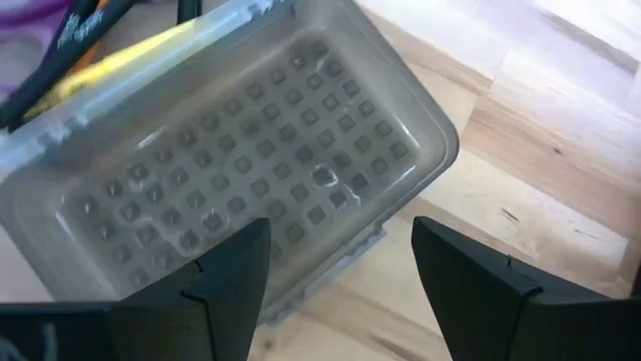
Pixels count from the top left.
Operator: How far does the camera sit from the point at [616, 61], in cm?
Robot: 24.6 cm
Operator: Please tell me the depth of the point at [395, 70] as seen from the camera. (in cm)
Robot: 22.0 cm
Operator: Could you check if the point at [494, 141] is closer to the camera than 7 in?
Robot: no
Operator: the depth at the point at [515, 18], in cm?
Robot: 24.1 cm
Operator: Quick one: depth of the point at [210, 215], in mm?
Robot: 194 mm
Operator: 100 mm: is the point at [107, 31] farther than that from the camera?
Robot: yes
